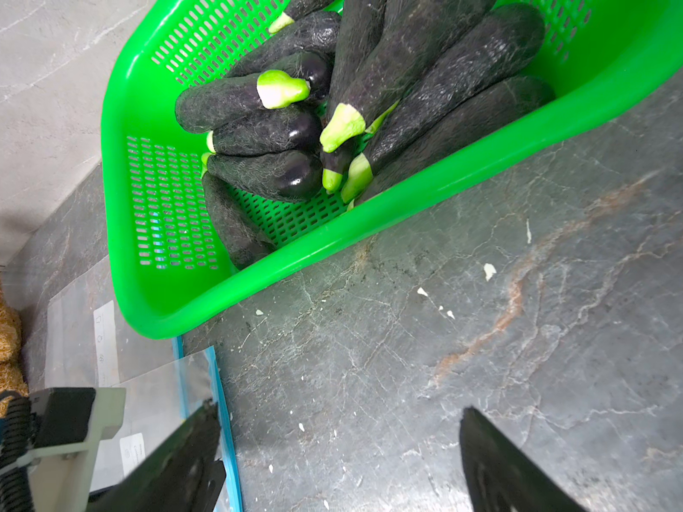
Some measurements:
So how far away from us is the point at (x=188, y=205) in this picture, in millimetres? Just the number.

299

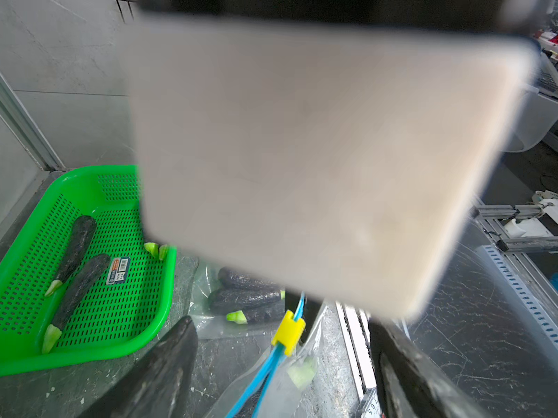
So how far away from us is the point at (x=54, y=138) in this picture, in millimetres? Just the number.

649

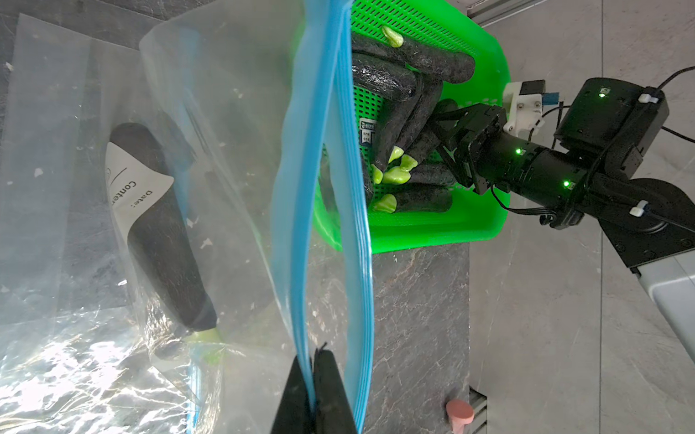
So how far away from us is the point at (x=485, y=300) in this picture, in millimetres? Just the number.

679

